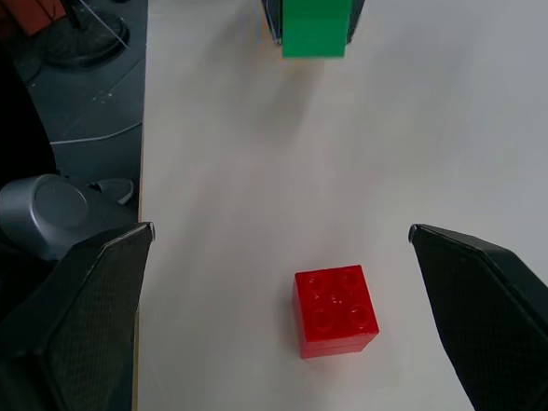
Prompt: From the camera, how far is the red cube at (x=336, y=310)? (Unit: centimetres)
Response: 14.9 centimetres

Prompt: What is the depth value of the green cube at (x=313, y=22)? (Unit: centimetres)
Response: 16.2 centimetres

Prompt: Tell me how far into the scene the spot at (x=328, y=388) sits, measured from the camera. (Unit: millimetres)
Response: 165 millimetres

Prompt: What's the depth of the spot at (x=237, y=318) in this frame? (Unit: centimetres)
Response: 18.1 centimetres

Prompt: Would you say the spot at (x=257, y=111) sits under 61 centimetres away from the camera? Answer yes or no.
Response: yes

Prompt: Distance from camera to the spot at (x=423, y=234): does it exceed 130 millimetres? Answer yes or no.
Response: no

